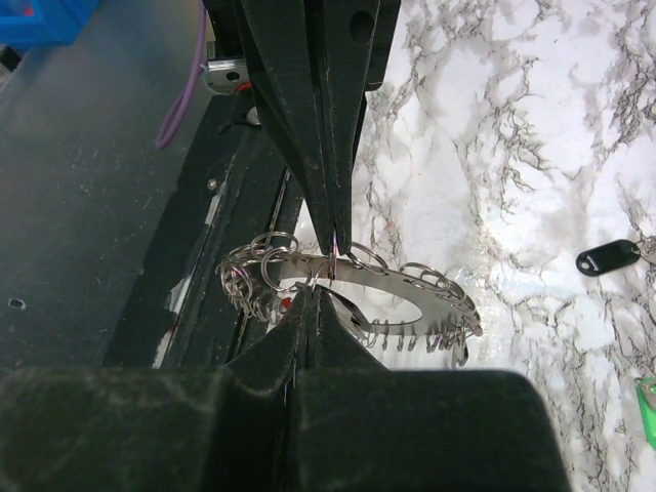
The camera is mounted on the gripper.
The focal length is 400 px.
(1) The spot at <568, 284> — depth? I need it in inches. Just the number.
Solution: 12.7
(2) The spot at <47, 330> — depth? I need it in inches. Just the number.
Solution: 15.9
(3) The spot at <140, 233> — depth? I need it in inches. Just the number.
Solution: 17.1
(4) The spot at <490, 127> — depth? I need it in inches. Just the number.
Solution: 15.9
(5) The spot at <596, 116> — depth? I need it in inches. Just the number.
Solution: 15.2
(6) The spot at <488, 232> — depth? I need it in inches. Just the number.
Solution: 14.0
